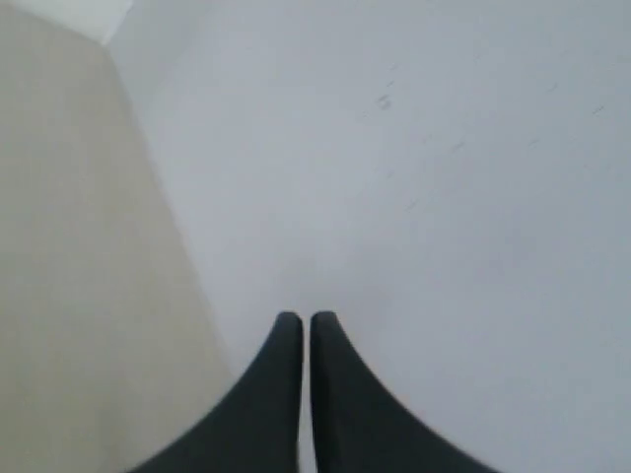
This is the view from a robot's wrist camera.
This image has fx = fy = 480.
In the real scene, point (469, 311) and point (17, 405) are separated by 38 centimetres, point to point.
The camera's distance to point (214, 212) is greater than its distance to point (557, 315) by 24 centimetres.
Judging by eye, point (456, 169) is 44 centimetres from the camera.
The distance from the camera to point (104, 79) is 81 centimetres.
The distance from point (380, 54) to point (214, 212) is 28 centimetres.
Point (557, 315) lies at a distance from point (104, 79) of about 76 centimetres.
The camera is separated from point (380, 54) by 50 centimetres.
